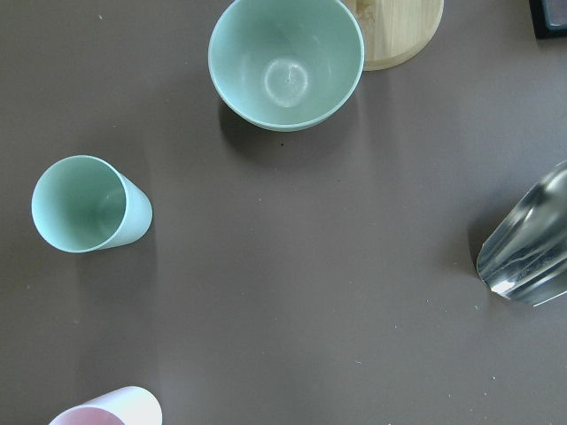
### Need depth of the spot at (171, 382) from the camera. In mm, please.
376 mm

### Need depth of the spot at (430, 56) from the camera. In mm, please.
406 mm

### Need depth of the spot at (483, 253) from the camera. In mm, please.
362 mm

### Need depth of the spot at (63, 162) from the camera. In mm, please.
322 mm

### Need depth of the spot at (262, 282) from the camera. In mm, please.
384 mm

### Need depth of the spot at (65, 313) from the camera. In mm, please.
388 mm

